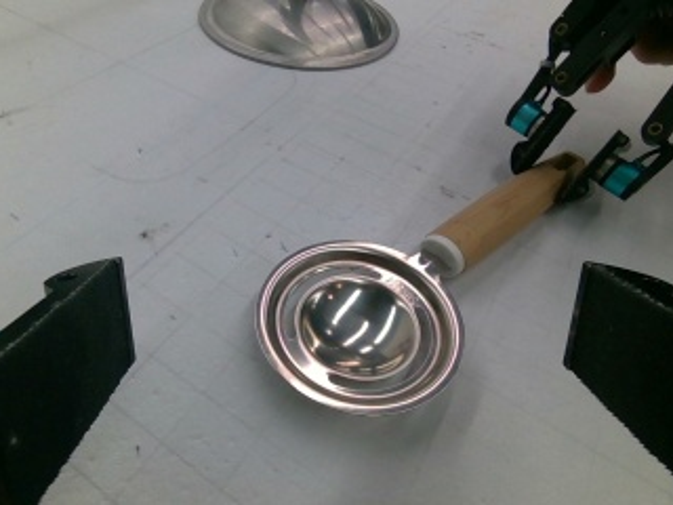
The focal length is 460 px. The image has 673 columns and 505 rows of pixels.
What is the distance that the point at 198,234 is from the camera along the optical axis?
19.3cm

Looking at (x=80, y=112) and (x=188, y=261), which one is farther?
(x=80, y=112)

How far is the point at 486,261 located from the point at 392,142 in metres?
0.09

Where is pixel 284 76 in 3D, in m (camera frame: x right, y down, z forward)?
(-0.033, -0.112, 0.289)

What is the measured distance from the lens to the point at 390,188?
23.2 cm

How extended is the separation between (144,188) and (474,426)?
169 millimetres

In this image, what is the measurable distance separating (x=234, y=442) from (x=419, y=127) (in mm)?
204

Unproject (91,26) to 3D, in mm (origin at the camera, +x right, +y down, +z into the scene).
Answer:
(-166, -154, 297)

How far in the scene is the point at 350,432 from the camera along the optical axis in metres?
0.15

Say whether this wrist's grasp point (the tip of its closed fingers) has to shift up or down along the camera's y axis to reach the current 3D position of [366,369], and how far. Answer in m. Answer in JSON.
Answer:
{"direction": "down", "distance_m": 0.034}

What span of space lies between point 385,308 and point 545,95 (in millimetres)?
141

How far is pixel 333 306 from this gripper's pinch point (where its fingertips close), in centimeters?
6.4

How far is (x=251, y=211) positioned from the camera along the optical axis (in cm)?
20.6

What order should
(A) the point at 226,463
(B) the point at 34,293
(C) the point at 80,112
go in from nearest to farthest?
(A) the point at 226,463, (B) the point at 34,293, (C) the point at 80,112

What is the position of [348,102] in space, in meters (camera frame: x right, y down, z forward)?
(0.007, -0.092, 0.280)

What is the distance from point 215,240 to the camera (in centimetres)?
19.2

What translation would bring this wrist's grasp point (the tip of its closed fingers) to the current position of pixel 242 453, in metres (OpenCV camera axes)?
(-0.030, 0.054, 0.025)

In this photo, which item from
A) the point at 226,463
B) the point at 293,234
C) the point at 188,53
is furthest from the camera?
the point at 188,53

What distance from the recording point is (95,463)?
12.9cm

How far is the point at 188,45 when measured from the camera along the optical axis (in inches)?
11.74

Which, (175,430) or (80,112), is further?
(80,112)

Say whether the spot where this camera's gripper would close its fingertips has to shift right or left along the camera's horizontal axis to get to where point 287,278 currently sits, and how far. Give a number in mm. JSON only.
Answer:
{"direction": "left", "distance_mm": 21}

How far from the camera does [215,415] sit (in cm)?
14.5

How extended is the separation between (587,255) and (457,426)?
0.381 ft

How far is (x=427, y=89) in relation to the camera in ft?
0.99

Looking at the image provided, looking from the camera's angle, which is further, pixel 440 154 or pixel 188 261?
pixel 440 154

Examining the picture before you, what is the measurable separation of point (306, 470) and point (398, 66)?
270 mm
